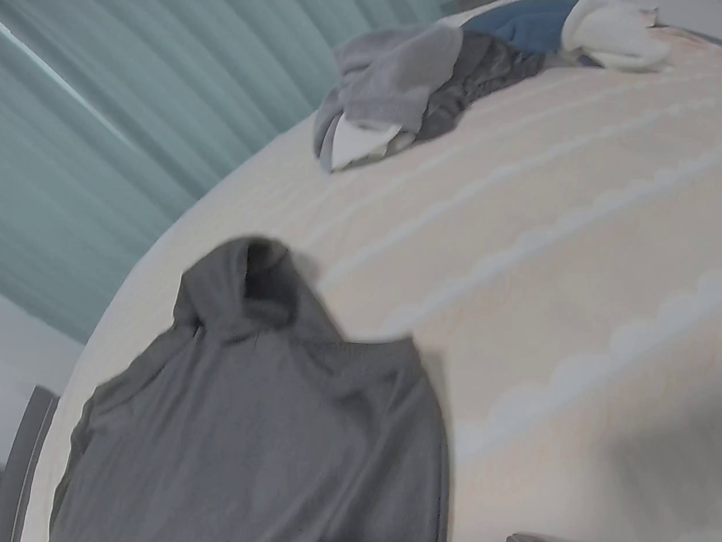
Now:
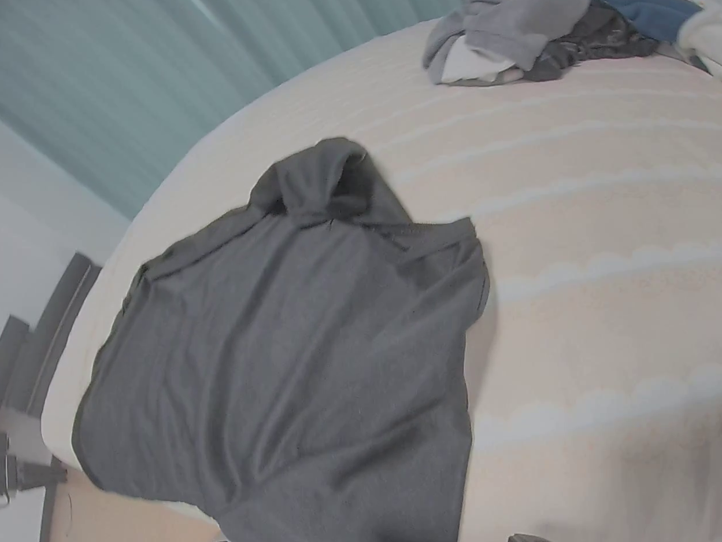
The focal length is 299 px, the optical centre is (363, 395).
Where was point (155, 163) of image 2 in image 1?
[100, 288]
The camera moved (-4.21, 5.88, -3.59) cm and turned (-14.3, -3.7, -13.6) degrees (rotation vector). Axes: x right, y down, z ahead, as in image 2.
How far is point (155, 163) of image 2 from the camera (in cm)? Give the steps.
In image 1: (100, 288)
Lens distortion: too large to triangulate
Depth: about 141.2 cm
